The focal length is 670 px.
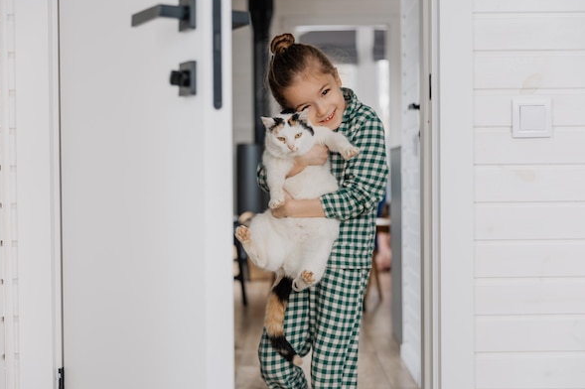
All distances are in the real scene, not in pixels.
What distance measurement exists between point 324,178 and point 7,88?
93 centimetres

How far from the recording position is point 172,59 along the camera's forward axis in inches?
57.4

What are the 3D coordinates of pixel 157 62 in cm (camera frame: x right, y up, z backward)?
(-31, 30, -151)

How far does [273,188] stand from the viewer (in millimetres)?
1959

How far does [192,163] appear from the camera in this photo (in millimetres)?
1420

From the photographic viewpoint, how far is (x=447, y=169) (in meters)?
1.87

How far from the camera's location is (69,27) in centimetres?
183

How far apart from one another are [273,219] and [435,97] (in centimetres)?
59

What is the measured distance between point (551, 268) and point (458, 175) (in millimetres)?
385

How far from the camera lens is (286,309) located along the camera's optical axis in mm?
2095

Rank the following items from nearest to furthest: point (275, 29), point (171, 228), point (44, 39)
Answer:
point (171, 228) → point (44, 39) → point (275, 29)

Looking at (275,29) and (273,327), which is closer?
(273,327)

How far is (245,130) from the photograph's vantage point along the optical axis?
6268 mm

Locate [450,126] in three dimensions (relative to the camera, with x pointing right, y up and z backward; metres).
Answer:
(0.44, 0.19, -1.87)

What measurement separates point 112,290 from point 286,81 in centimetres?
82

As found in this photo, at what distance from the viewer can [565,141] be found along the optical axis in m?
1.90

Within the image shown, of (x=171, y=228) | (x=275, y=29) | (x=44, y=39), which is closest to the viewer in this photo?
(x=171, y=228)

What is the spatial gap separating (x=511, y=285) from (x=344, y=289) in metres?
0.48

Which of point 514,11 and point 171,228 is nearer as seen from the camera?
point 171,228

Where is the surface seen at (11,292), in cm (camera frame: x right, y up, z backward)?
(-79, -28, -187)

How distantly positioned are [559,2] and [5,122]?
1.58 metres

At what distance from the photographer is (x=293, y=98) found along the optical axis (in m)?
2.05

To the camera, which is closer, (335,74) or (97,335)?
(97,335)
